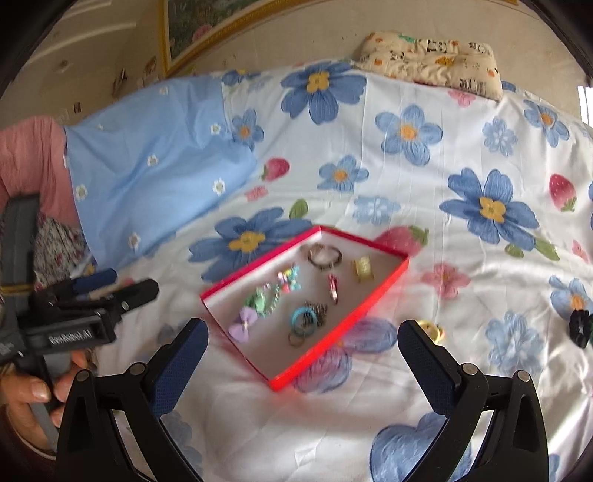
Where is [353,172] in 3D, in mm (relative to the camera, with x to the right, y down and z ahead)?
(144, -221, 585)

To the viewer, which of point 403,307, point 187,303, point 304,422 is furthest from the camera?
point 187,303

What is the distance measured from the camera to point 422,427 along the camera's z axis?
139mm

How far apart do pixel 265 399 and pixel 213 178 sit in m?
0.647

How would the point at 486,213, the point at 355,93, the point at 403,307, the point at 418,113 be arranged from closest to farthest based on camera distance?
the point at 403,307 → the point at 486,213 → the point at 418,113 → the point at 355,93

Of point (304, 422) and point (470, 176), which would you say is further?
point (470, 176)

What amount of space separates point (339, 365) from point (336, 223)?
34.6 cm

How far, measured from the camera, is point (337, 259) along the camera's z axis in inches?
15.58

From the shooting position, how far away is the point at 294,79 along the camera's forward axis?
559 millimetres

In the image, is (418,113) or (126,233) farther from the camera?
(126,233)

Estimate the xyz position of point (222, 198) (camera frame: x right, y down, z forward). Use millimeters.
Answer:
(-252, -178, 688)

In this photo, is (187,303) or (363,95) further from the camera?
(363,95)

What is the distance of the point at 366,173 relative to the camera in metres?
0.572

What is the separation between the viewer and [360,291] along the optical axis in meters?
0.326

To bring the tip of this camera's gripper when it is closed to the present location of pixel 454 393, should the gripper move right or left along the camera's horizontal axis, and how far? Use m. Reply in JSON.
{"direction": "right", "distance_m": 0.052}

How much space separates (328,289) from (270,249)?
0.168m

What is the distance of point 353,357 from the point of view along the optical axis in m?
0.232

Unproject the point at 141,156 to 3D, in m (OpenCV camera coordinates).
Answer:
(-0.549, -0.333, 0.590)

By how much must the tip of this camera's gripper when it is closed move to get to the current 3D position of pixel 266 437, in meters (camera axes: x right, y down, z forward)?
(-0.031, 0.126, 0.022)

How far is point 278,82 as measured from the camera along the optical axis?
59.2 cm

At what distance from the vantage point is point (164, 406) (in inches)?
2.21

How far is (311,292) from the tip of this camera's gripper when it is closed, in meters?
0.219

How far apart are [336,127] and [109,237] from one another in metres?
0.741

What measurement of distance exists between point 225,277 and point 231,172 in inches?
16.92

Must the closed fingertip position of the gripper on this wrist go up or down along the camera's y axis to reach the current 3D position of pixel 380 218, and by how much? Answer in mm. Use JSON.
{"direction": "up", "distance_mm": 117}

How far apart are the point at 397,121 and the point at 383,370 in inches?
22.15

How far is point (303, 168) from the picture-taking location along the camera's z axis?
2.191 feet
